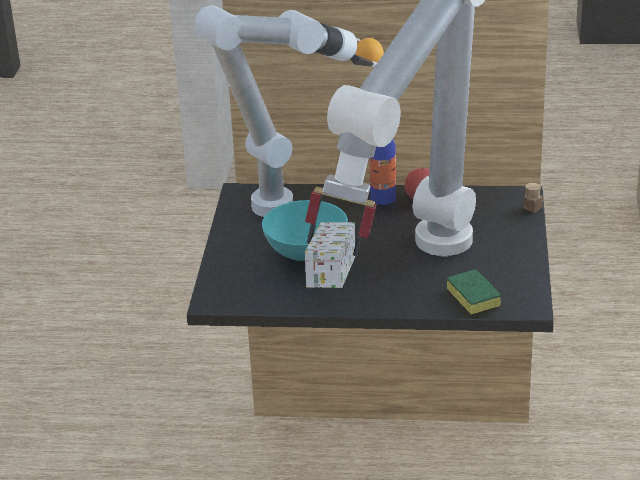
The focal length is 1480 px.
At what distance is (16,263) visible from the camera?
16.030ft

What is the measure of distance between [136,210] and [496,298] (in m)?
2.382

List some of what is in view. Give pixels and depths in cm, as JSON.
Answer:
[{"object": "sponge", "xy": [473, 291], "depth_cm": 300.7}, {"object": "bottle", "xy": [383, 174], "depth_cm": 332.6}]

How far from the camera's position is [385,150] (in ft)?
10.809

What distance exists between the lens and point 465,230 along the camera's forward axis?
10.484 ft

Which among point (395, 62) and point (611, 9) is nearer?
point (395, 62)

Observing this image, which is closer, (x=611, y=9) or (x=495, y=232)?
(x=495, y=232)

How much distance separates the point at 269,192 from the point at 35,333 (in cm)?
149.5

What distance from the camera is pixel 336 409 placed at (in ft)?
13.539

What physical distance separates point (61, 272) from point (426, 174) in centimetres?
186.7

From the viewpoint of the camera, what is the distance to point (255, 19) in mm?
3063

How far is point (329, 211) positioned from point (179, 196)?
2.043 meters

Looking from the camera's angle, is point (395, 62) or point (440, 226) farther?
point (440, 226)

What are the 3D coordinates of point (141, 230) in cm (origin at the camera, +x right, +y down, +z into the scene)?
(-60.9, -3.2, 503.3)

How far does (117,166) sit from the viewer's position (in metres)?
5.419

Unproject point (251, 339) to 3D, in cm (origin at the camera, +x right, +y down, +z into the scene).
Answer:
(-18.7, 27.1, 402.1)

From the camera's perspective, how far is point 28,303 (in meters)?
4.684

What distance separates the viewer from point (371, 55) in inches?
131.20
